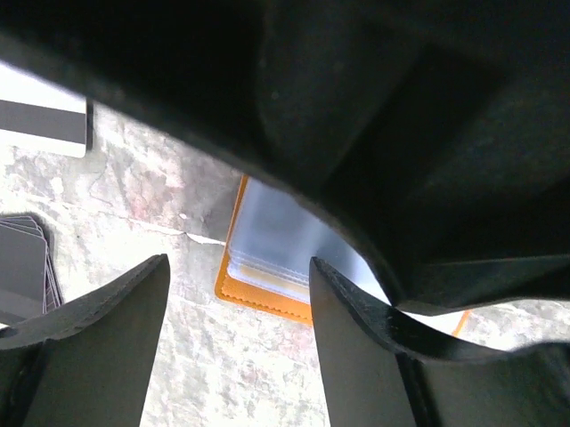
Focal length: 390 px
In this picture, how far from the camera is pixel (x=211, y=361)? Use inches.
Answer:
About 7.4 in.
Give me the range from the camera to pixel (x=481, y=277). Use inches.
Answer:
Pixel (x=481, y=277) sits about 3.0 in away.
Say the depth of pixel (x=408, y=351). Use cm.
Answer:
The camera is 5.8 cm from pixel (x=408, y=351).
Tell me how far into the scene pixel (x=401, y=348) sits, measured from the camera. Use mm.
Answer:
Roughly 63 mm from the viewpoint.
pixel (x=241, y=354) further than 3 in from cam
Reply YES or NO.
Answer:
YES
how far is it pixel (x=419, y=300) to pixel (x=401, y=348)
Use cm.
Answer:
Close to 2.7 cm.
